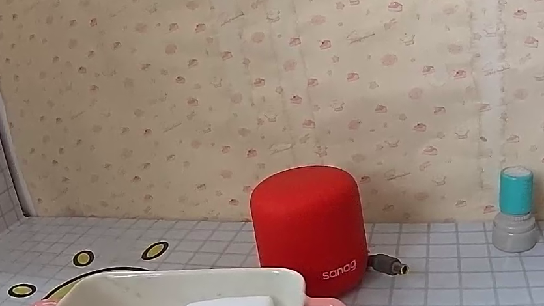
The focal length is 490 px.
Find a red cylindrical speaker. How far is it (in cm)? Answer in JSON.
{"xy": [307, 212], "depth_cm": 30.6}
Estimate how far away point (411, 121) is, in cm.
38.3
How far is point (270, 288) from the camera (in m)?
0.294
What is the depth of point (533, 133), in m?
0.356
